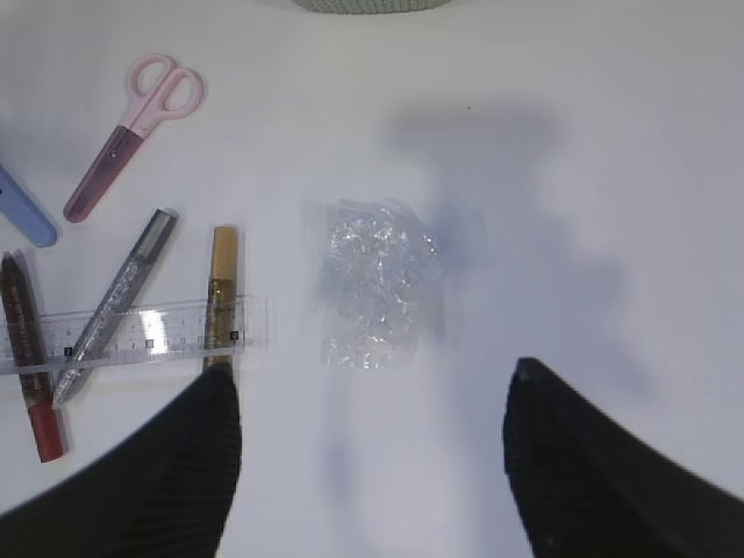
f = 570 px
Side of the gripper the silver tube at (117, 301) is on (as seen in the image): left
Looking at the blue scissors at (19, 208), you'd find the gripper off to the right in this shot.
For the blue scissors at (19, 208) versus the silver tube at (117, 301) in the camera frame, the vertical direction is up.
